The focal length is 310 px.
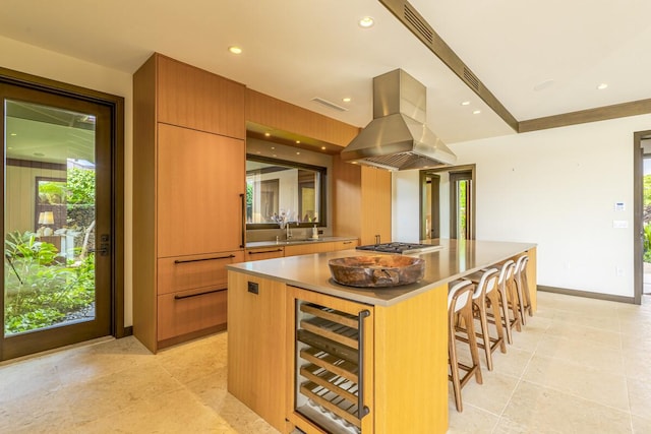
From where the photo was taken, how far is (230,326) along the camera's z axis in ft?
6.64

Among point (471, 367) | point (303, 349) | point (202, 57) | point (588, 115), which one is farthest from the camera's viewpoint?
point (588, 115)

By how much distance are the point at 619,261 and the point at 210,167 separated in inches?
218

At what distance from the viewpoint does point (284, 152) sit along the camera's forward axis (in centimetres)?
462

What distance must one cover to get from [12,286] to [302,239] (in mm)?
3115

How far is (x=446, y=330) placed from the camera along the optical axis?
1695 millimetres

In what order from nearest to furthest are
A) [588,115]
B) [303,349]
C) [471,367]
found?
[303,349] → [471,367] → [588,115]

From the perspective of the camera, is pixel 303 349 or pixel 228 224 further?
pixel 228 224

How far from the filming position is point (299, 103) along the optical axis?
3.88 metres

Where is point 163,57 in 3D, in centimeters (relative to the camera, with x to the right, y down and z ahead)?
(-145, -142, 272)

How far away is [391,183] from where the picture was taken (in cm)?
563

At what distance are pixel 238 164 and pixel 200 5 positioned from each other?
1.48 m

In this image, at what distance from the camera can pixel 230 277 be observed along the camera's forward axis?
2.03m

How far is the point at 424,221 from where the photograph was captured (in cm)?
629

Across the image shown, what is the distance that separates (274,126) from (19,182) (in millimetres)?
2413

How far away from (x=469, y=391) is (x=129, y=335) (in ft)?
10.3

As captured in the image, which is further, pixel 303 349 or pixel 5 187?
pixel 5 187

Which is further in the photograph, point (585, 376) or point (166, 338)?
point (166, 338)

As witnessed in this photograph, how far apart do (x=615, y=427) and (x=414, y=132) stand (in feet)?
7.55

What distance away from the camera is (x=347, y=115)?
434 cm

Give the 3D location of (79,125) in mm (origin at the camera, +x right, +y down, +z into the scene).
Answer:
(-2363, -881, 2939)

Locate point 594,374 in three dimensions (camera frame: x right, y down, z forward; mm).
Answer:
(2028, 1188, 2303)

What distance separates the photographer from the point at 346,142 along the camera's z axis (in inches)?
187
